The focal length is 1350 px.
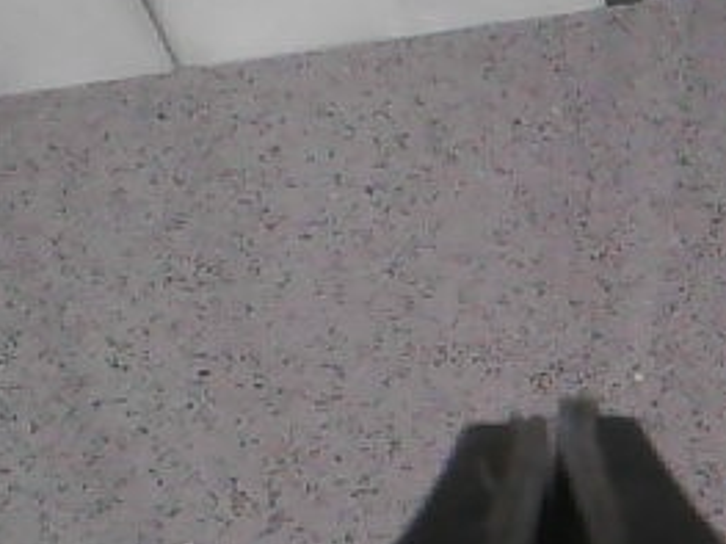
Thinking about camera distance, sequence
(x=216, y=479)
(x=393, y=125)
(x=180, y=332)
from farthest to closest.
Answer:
(x=393, y=125) → (x=180, y=332) → (x=216, y=479)

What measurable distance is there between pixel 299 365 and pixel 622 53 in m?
0.20

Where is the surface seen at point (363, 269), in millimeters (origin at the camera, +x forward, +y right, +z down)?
(526, 0, -1)

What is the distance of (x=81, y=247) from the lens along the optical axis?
0.55 meters

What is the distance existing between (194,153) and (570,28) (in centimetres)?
17.0

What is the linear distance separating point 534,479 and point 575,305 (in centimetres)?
39.8

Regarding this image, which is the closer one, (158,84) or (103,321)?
(103,321)

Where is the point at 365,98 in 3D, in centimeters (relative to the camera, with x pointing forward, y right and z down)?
(58.0, 0.1, -7.4)

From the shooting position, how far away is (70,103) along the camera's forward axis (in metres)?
0.60

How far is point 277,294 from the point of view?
20.66 inches

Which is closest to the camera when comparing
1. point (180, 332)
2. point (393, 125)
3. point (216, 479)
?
point (216, 479)

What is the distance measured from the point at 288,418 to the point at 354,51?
185mm

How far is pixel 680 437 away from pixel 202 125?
246 mm

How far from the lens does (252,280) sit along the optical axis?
0.53 metres

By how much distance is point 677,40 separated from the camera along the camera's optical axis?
1.883ft

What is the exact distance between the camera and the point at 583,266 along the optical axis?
1.672ft

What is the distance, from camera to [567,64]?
0.57m

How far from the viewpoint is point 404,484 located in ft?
1.53

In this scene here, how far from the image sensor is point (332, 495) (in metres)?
0.47

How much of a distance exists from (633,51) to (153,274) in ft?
0.73

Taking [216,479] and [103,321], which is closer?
[216,479]

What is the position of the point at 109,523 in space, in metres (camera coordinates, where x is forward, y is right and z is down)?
(0.478, -0.084, 0.084)

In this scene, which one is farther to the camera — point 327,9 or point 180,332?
point 327,9
